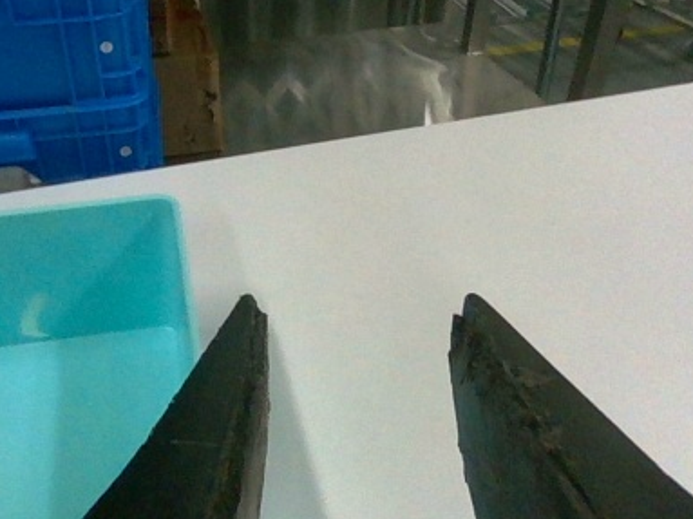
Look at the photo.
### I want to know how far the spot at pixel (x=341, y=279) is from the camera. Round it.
21 in

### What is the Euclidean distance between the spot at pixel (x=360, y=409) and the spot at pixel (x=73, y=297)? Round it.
7 in

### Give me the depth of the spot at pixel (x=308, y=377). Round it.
18 in

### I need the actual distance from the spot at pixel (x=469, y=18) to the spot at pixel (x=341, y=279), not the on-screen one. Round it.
44 in

